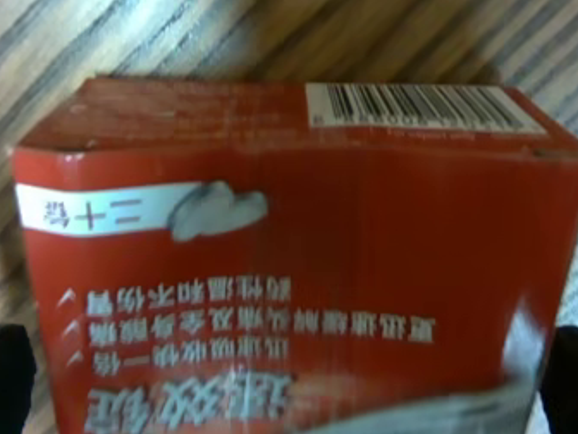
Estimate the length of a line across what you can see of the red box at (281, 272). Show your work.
Real size ≈ 6.6 cm
Endpoints: (30, 270), (565, 275)
Size in pixels = √((565 - 30)² + (275 - 270)²) = 535 px
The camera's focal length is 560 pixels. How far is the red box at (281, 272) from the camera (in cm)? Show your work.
Distance = focal length × real size / size in pixels = 560 × 6.6 / 535 = 6.9 cm
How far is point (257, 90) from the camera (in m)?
0.088
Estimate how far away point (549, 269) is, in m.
0.068
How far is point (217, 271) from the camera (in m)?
0.069
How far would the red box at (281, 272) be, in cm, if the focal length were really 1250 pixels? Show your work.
Distance = focal length × real size / size in pixels = 1250 × 6.6 / 535 = 15.4 cm
